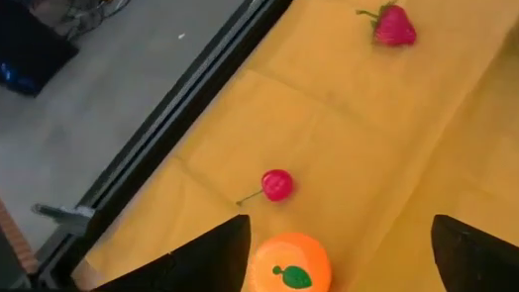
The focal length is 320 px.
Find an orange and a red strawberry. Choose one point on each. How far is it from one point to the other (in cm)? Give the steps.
Orange: at (290, 270), depth ≈ 19.1 cm
Red strawberry: at (394, 30), depth ≈ 27.2 cm
Offset across the image ≈ 20.0 cm
Depth offset = 27.2 - 19.1 = 8.1 cm
Total distance = sqrt(offset across the image^2 + depth offset^2) = sqrt(20.0^2 + 8.1^2) = 21.6 cm
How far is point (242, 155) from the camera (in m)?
0.293
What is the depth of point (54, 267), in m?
0.282
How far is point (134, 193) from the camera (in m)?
0.312
